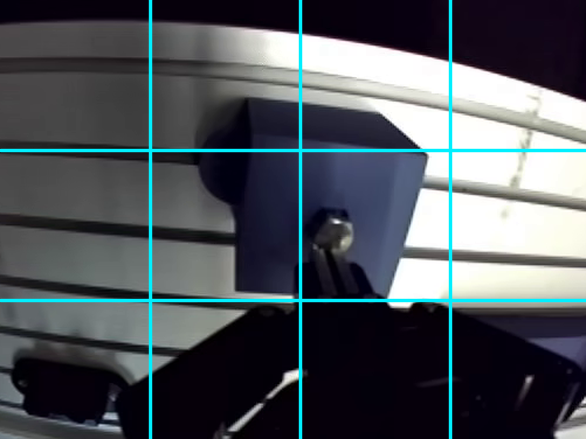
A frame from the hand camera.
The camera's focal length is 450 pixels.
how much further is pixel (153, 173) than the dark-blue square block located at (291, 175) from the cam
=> About 6.5 cm.
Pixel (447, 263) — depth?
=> Looks like 29.6 cm.
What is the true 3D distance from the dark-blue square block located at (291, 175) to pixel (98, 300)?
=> 18.1 cm
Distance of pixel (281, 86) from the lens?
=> Close to 22.9 cm.
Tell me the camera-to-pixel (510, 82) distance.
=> It's about 24.0 cm away.
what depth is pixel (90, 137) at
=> Roughly 22.8 cm from the viewpoint.
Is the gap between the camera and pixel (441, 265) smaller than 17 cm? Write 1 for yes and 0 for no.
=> 0
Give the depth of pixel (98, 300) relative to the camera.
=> Pixel (98, 300) sits about 28.1 cm away.
